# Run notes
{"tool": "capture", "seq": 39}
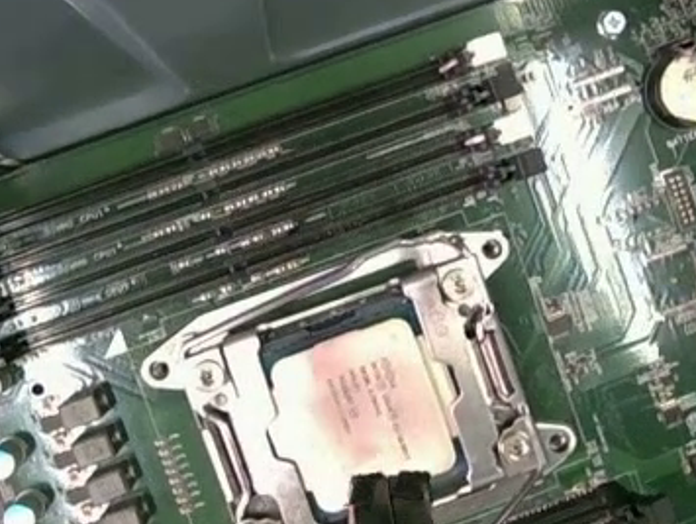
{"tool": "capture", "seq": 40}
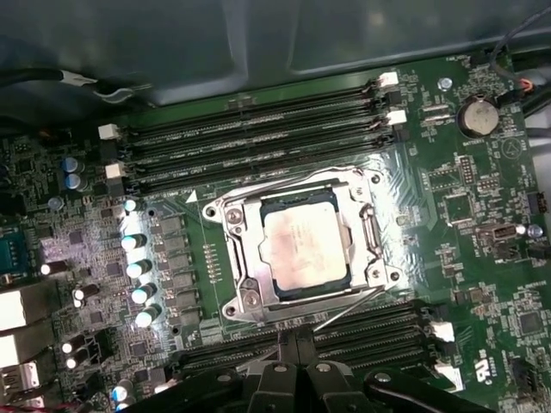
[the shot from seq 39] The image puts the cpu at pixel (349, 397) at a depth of 20.6 cm.
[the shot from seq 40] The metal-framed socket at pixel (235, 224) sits 18.6 cm from the camera.
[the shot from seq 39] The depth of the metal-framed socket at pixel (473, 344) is 20.8 cm.
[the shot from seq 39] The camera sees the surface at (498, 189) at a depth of 21.1 cm.
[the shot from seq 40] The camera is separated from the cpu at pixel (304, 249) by 18.5 cm.
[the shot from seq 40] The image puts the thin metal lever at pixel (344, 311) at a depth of 19.2 cm.
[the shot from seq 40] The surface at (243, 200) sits 19.0 cm from the camera.
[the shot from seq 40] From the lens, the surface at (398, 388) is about 9.6 cm away.
